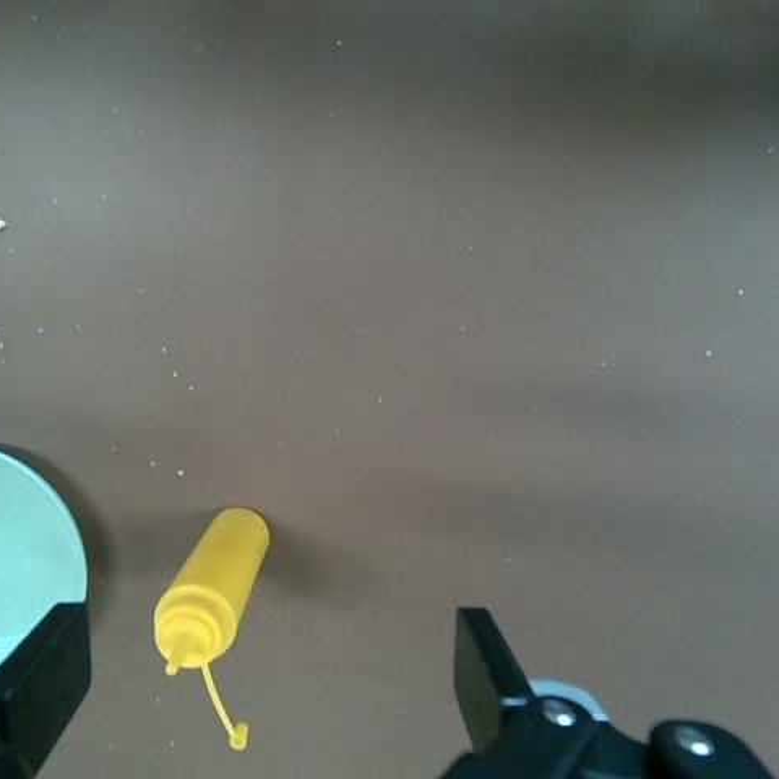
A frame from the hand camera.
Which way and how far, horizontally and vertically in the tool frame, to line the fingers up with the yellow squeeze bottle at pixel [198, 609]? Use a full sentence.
Move the gripper 55 mm to the left and 82 mm down.
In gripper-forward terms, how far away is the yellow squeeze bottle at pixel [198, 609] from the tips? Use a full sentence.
The yellow squeeze bottle at pixel [198, 609] lies ahead of the gripper tips, along the gripper axis, by 177 mm.
